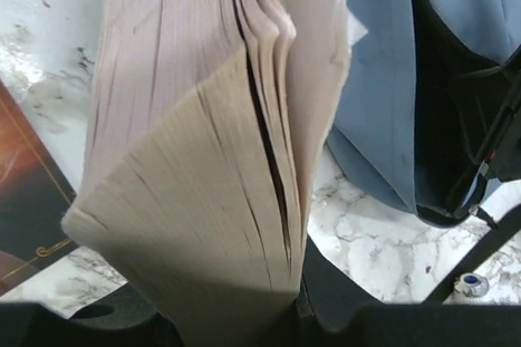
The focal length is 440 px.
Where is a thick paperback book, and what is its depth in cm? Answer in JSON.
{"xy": [209, 122], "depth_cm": 6.7}
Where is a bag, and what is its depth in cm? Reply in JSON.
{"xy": [492, 11], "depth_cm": 35.5}
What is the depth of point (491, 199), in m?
0.542
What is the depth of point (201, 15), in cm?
7.2
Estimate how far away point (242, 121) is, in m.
0.069
